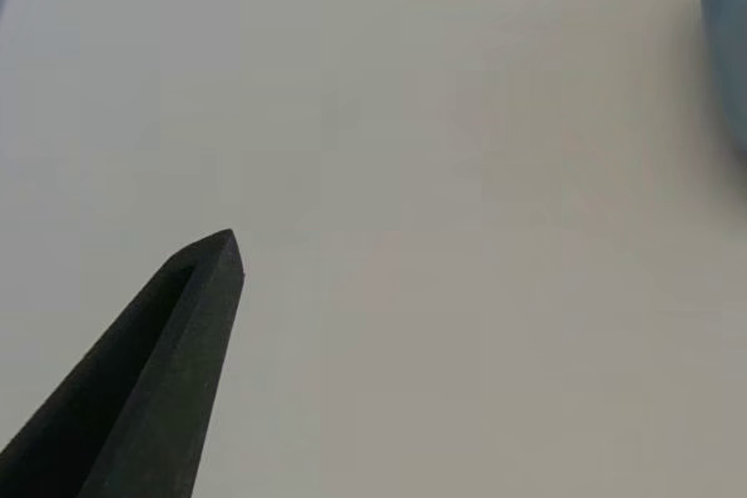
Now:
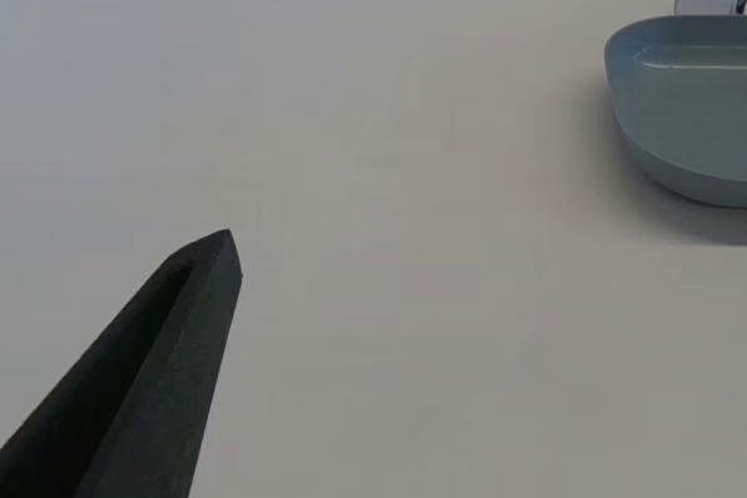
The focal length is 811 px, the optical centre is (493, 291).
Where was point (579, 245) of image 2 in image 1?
[688, 254]
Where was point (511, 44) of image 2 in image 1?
out of view
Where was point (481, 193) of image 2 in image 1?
[586, 193]
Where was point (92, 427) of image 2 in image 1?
on the gripper
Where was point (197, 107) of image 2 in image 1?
[295, 104]
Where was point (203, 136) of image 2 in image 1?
[308, 145]
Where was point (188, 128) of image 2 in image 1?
[293, 137]
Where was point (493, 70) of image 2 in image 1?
[582, 4]
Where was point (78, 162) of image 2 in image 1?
[204, 195]
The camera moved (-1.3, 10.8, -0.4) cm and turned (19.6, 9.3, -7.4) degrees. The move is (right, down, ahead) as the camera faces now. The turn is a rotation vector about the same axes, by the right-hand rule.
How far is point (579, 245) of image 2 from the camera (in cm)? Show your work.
In image 1: (688, 254)
Lens distortion: small
Corrected for the turn = (688, 254) rotated by (-19.6, -9.3, 7.4) degrees = (543, 554)
Parallax in y = 554 − 245 = 309 px
Pixels from centre = 554 − 291 = 263 px
Depth = (focal length × move down − pixels from centre × move ahead) / parallax = (811 × 10.8 − 263 × (-0.4)) / 309 = (8758.8 − (-105.2)) / 309 = 8864 / 309 = 28.7 cm
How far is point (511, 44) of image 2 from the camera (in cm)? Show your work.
In image 1: out of view, so can't triangulate
Depth by eye ≈ 40.8 cm
